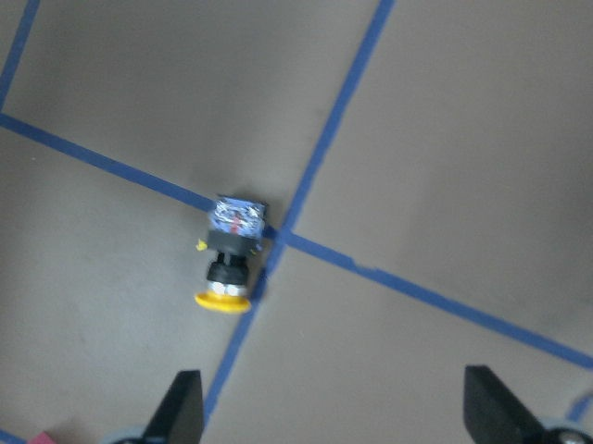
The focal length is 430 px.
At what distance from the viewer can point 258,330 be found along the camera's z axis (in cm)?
30.8

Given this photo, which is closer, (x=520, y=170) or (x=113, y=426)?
(x=520, y=170)

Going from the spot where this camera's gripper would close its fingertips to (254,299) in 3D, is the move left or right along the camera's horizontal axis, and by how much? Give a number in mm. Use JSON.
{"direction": "left", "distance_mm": 43}

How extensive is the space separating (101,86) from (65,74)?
0.03 metres

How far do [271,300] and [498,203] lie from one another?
0.17 metres

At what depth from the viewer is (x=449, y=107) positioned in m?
0.29

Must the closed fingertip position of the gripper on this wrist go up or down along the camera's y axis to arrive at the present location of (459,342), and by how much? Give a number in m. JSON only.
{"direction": "down", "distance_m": 0.025}

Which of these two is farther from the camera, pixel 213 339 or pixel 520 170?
pixel 213 339

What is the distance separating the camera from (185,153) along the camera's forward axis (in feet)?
1.00

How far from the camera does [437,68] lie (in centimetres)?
28.8

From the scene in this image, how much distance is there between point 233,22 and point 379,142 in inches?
5.15

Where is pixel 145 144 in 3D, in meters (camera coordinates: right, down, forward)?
(-0.108, -0.056, 0.306)

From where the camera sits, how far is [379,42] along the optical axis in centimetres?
29.0

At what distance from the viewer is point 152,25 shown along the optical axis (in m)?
0.30

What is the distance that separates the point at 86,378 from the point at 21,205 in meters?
0.14

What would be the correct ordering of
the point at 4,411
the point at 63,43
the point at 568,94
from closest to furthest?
the point at 568,94
the point at 63,43
the point at 4,411

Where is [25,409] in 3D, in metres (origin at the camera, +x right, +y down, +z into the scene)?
(-0.207, 0.142, 0.324)

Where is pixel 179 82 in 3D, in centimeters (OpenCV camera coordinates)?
(-8.3, -9.9, 30.1)

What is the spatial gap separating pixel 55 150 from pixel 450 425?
0.34 metres

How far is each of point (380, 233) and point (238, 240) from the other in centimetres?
9.7

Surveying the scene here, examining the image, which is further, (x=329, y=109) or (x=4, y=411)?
(x=4, y=411)

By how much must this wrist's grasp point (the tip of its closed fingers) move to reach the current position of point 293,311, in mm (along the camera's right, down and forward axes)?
(-15, 5, 145)

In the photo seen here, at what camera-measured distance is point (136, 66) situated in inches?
11.93

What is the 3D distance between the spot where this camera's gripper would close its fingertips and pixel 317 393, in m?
0.16

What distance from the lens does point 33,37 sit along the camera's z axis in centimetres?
30.7

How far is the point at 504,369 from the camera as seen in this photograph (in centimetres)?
29.7

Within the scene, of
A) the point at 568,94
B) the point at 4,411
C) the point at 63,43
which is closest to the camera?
the point at 568,94
